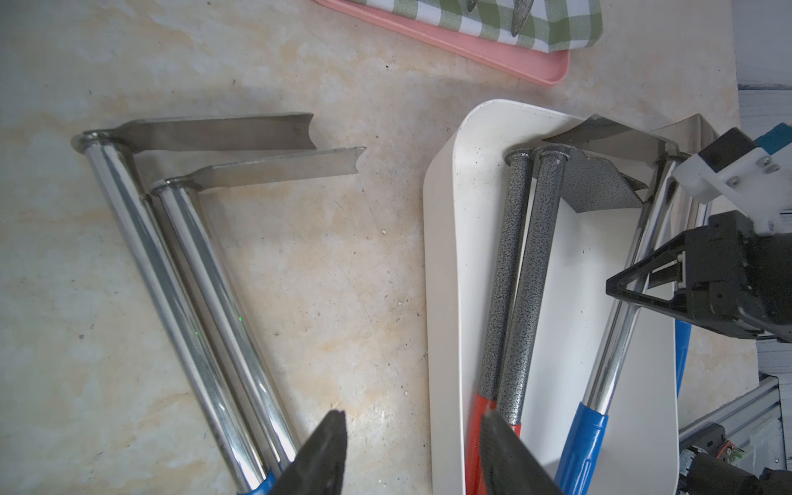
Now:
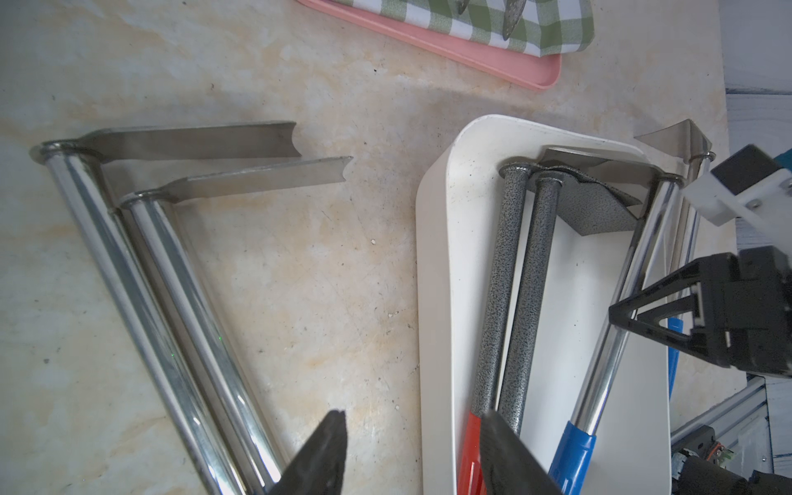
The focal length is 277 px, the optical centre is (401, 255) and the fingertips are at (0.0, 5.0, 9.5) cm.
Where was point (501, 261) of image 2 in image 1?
[507, 245]
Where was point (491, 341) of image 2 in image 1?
[497, 324]
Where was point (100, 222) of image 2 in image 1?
[131, 208]
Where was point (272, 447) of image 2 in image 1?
[288, 425]
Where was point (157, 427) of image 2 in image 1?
[181, 402]
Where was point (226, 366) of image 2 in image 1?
[245, 346]
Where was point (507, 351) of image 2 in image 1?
[510, 334]
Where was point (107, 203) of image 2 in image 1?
[138, 190]
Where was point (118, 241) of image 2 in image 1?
[147, 226]
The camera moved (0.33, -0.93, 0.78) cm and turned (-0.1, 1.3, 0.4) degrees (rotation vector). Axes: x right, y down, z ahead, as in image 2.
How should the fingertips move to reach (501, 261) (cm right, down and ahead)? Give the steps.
Same point in image 1: (507, 245)
Lens distortion: small, but non-square pixels can throw off triangulation
Depth by eye ≈ 25.7 cm
Right of the camera = (x − centre x) × depth ÷ focal length = (501 − 401) × 25.7 ÷ 277 = 9.3 cm
Down from the camera = (y − centre y) × depth ÷ focal length = (261 − 255) × 25.7 ÷ 277 = 0.6 cm
From the fingertips = (right, down, depth) − fingertips = (9.3, 0.6, 25.7) − (0.0, 5.0, 9.5) = (9.3, -4.4, 16.2) cm
Is that point where the fingertips would close? no
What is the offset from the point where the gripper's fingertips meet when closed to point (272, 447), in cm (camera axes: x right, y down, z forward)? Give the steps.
Same point in image 1: (288, 425)
Lens distortion: small
Corrected for the turn = (288, 425) rotated by (0.1, -1.3, -0.4) degrees = (282, 427)
Parallax in y = 427 − 447 = -20 px
Pixels from centre = 427 − 255 = 172 px
Depth = (focal length × move down − pixels from centre × move ahead) ÷ parallax = (277 × (-0.93) − 172 × 0.78) ÷ (-20) = (-257.61 − 134.16) ÷ (-20) = -391.77 ÷ (-20) = 19.6 cm
Right of the camera ≈ -9.2 cm
Down from the camera ≈ 12.7 cm
From the fingertips = (right, down, depth) − fingertips = (-9.2, 12.7, 19.6) − (0.0, 5.0, 9.5) = (-9.2, 7.7, 10.1) cm
Is that point where the fingertips would close? no
